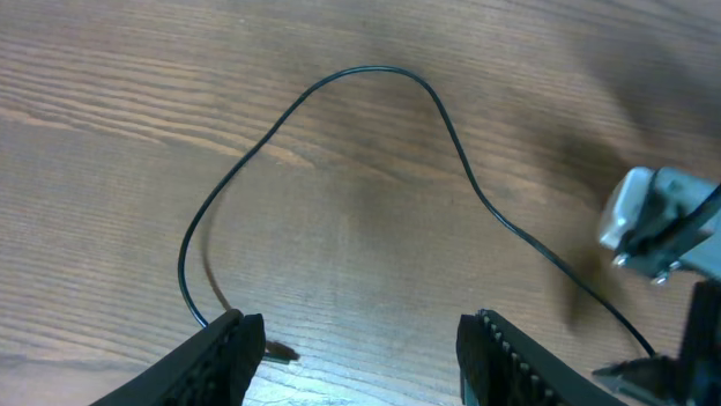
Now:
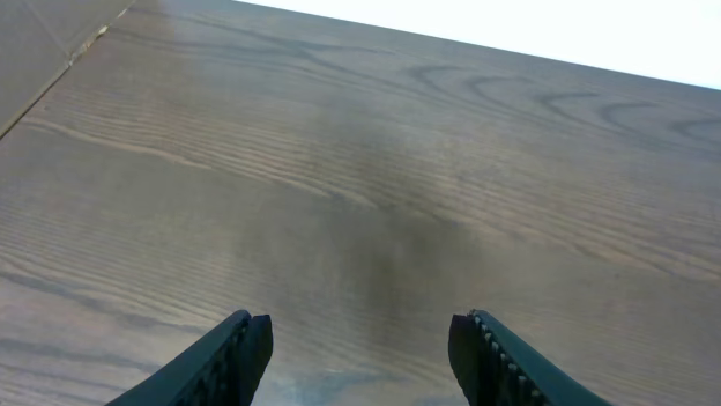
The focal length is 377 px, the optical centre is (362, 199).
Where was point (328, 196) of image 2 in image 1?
[243, 155]
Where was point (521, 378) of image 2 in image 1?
on the gripper
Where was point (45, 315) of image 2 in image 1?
out of view
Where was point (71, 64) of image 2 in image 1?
out of view
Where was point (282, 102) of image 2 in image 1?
[164, 8]
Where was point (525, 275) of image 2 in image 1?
[515, 248]
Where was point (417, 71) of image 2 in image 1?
out of view
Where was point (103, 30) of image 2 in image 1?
out of view
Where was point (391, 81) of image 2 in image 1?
out of view
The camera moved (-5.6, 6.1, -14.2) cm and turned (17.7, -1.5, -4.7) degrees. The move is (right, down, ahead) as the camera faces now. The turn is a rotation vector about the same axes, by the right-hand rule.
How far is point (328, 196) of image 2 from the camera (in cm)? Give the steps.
Match in image 1: (243, 155)
Lens distortion: small
Corrected for the turn = (243, 155) rotated by (-17.7, 1.5, 4.7) degrees = (252, 263)
Shift in x = 252 - 328 = -76 px
Pixels from centre = 252 - 362 = -110 px
Depth = (focal length · move right - pixels from centre · move ahead) / shift = (377 · (-5.6) - (-110) · (-14.2)) / (-76) = (-2111.2 - 1562) / (-76) = -3673.2 / (-76) = 48.3 cm
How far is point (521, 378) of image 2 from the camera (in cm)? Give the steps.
Match in image 1: it moves with the camera, so can't triangulate
Estimated depth ≈ 6.4 cm
